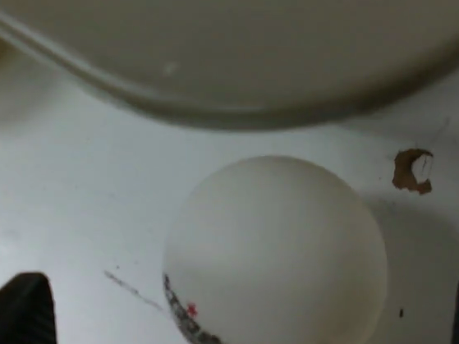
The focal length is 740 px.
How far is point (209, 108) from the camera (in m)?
0.071
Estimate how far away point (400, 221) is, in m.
0.153
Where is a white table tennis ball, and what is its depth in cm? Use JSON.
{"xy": [275, 254], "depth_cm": 11.7}
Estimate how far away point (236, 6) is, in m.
0.074
